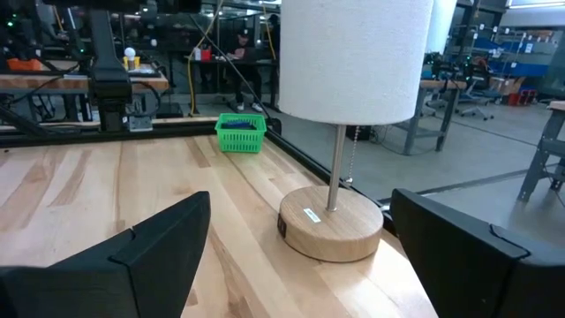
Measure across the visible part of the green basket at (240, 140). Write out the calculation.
Physical size ≈ 10.3 cm
Opposite edges: (217, 132), (264, 134)
Size in the image = √((264 − 217)² + (134 − 132)²) = 47 px
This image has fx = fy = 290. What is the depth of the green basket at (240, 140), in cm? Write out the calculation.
Depth = focal length × physical size ÷ size in the image = 290 × 10.3 ÷ 47 = 63.6 cm
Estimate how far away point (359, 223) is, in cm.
36.1
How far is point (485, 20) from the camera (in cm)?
454.0
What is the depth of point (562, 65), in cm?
473.6
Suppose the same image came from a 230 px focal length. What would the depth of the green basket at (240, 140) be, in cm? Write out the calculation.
Depth = focal length × physical size ÷ size in the image = 230 × 10.3 ÷ 47 = 50.4 cm
